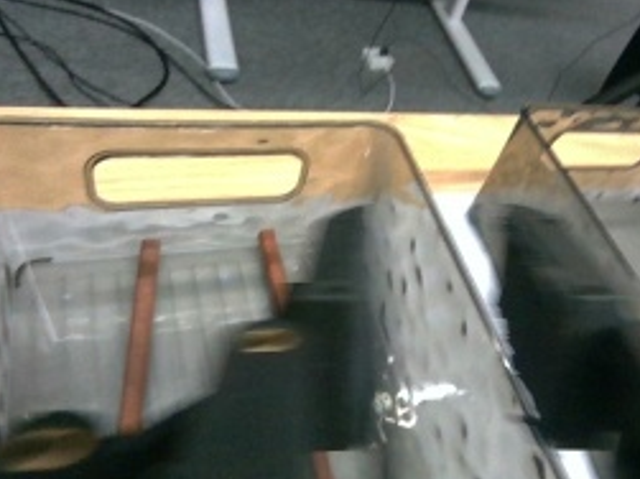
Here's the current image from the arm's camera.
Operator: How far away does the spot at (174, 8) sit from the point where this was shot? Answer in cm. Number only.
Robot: 153
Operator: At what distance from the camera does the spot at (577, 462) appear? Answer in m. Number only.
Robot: 0.23
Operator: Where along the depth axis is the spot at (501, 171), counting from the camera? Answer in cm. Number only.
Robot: 28
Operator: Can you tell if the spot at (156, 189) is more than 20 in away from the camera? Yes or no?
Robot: No.
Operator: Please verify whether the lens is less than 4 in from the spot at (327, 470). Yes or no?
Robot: No.
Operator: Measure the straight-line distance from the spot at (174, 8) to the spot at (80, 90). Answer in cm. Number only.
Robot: 42
